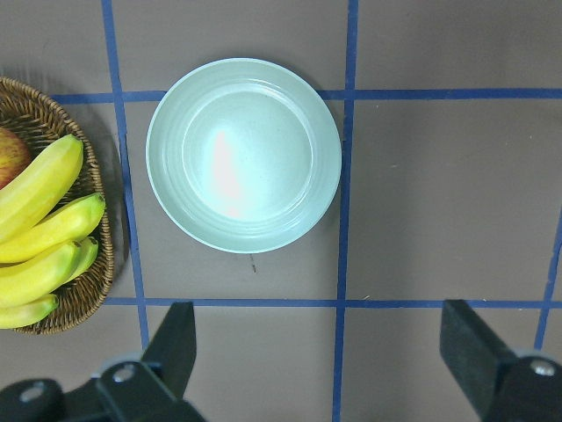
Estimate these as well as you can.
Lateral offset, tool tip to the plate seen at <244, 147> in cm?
left: 6.4cm
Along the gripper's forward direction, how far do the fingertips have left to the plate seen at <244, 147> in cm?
28.6cm
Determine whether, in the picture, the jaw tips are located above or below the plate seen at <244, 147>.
below
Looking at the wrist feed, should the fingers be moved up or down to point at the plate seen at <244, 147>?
up
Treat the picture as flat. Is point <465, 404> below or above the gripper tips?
below
